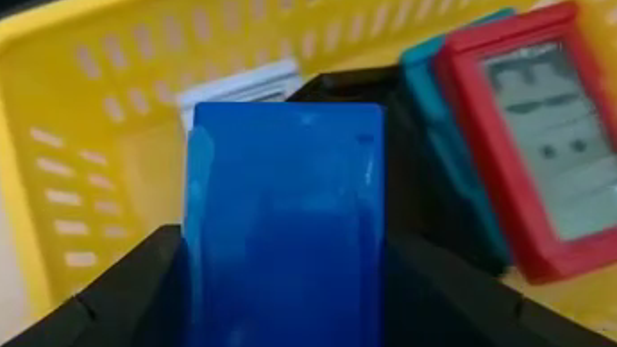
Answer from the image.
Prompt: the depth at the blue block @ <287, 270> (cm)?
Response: about 9.2 cm

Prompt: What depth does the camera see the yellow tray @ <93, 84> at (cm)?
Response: about 13.1 cm

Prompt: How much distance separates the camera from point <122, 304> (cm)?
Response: about 7.1 cm

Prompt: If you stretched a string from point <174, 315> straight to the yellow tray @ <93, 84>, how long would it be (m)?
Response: about 0.069 m

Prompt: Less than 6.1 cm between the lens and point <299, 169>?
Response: no

